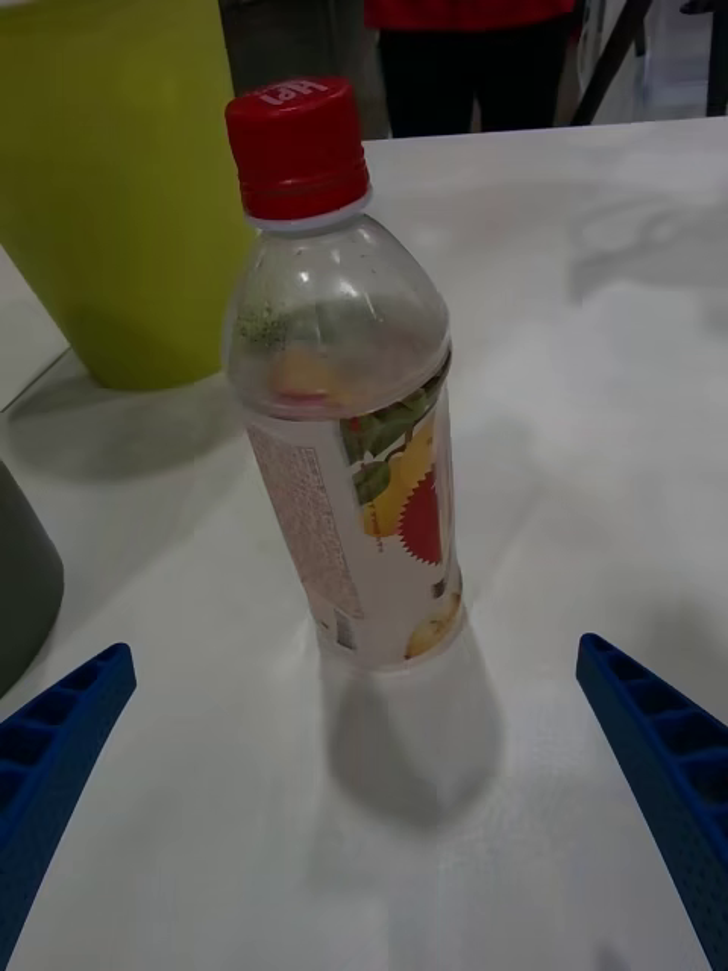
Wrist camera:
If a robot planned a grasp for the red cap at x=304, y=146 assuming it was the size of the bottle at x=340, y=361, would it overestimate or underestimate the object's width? overestimate
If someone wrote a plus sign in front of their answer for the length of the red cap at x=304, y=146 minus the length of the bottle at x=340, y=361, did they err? yes
